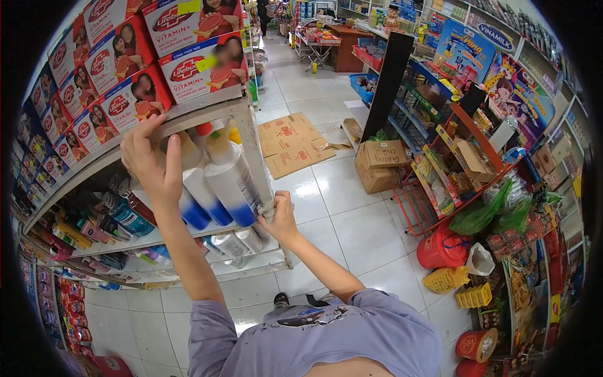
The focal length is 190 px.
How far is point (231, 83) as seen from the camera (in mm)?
173

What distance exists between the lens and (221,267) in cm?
83.3

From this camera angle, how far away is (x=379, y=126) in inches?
56.57

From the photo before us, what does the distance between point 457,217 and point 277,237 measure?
1.144 m

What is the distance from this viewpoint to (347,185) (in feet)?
5.206

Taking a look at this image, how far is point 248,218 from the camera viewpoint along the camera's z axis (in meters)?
0.396

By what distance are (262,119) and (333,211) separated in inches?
50.23

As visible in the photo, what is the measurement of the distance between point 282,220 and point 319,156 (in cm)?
140.5

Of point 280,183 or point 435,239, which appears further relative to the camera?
point 280,183

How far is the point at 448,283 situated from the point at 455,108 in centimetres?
112.0

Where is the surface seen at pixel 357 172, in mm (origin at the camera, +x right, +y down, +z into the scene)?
(461, -161, 1619)

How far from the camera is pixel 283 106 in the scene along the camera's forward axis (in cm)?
208.0

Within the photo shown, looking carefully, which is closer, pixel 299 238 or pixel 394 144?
pixel 299 238

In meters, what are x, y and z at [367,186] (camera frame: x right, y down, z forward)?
(0.507, -0.041, 1.484)

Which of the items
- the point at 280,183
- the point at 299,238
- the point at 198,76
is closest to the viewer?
the point at 198,76

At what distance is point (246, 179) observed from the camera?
1.033 ft

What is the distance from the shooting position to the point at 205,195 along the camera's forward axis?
0.314 m

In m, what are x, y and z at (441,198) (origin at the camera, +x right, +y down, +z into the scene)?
(0.855, 0.046, 0.981)

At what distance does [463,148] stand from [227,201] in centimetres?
99.6

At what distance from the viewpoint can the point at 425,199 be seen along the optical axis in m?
1.442

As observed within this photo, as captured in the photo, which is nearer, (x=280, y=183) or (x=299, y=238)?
(x=299, y=238)

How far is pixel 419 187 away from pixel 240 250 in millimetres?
1526

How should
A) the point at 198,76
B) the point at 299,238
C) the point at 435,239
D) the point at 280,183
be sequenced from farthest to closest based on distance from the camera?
1. the point at 280,183
2. the point at 435,239
3. the point at 299,238
4. the point at 198,76
